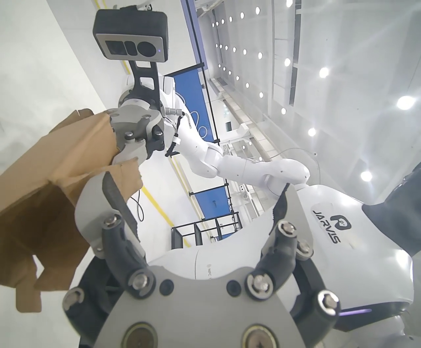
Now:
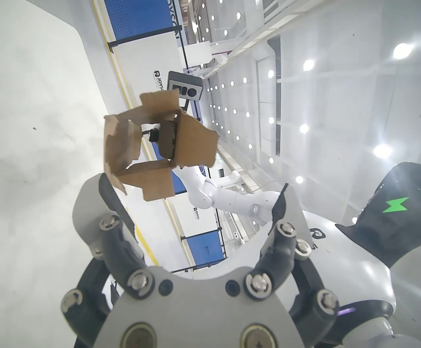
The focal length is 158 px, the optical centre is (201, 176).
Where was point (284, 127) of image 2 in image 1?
[302, 71]
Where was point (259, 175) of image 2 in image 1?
[268, 127]
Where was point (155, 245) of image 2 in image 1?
[164, 202]
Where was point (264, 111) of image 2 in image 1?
[280, 51]
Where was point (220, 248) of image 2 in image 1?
[227, 201]
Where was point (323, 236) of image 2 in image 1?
[349, 226]
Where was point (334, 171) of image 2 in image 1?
[352, 123]
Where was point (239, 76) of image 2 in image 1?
[251, 6]
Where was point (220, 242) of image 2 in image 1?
[227, 195]
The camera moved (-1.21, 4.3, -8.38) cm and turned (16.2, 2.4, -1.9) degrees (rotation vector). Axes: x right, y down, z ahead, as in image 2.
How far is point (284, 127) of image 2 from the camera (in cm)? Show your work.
In image 1: (302, 71)
Lens distortion: too large to triangulate
Depth ≈ 464.5 cm
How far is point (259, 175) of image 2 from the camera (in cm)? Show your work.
In image 1: (268, 127)
Lens distortion: small
With the camera's turn undone = (268, 127) rotated by (-16.2, -2.4, 1.9) degrees = (258, 176)
Parallax in x = 258 − 259 = -1 px, too small to triangulate
Depth ≈ 629.7 cm
